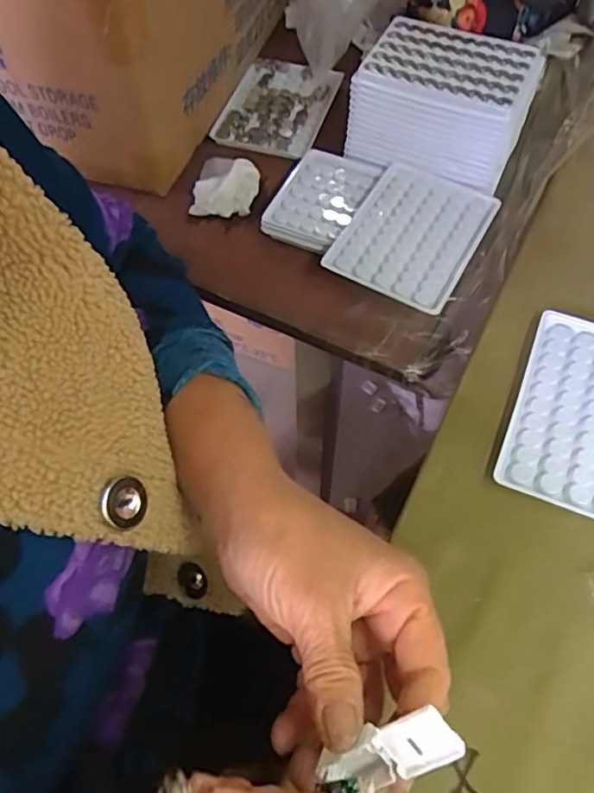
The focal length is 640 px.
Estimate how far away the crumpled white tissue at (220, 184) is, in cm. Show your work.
Edges: (192, 189), (259, 189)
Physical size ≈ 5.5 cm
Apparent size = 259 - 192 = 67 px
Distance = focal length × physical size / apparent size = 640 × 5.5 / 67 = 52.5 cm
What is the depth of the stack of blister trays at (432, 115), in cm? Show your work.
Edges: (352, 78), (523, 124)
Physical size ≈ 14.2 cm
Apparent size = √((523 - 352)² + (124 - 78)²) = 177 px
Distance = focal length × physical size / apparent size = 640 × 14.2 / 177 = 51.3 cm
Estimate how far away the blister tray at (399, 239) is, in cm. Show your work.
Edges: (446, 179), (381, 294)
Physical size ≈ 10.0 cm
Apparent size = √((446 - 381)² + (294 - 179)²) = 132 px
Distance = focal length × physical size / apparent size = 640 × 10.0 / 132 = 48.5 cm
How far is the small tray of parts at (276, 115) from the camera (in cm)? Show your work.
Edges: (209, 136), (343, 74)
Physical size ≈ 13.6 cm
Apparent size = √((343 - 209)² + (136 - 74)²) = 148 px
Distance = focal length × physical size / apparent size = 640 × 13.6 / 148 = 58.8 cm
